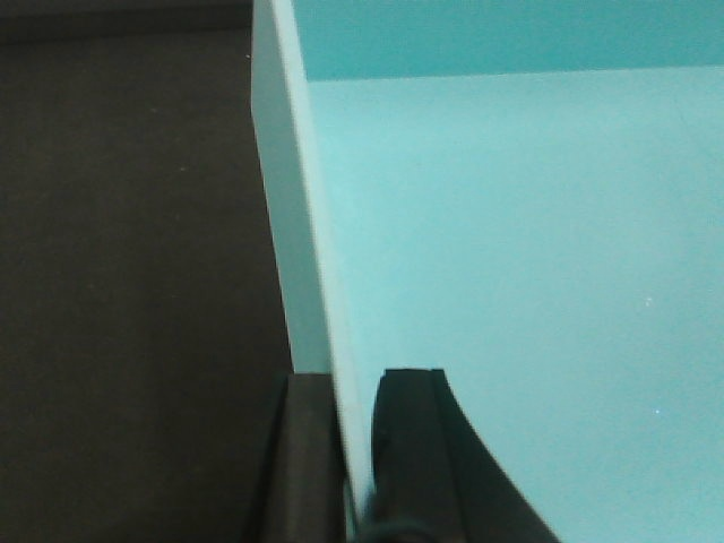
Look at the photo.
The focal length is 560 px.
So how far away from us is the point at (x=222, y=397) in this picture? -> 49.4 cm
How far away does the point at (x=540, y=93) sit from the point where this was shot? -> 25.1 cm
Between the point at (x=80, y=414) and the point at (x=507, y=178), which is further from where the shot was taken? -> the point at (x=80, y=414)
Depth reading at the point at (x=394, y=184)? -> 22.6 cm
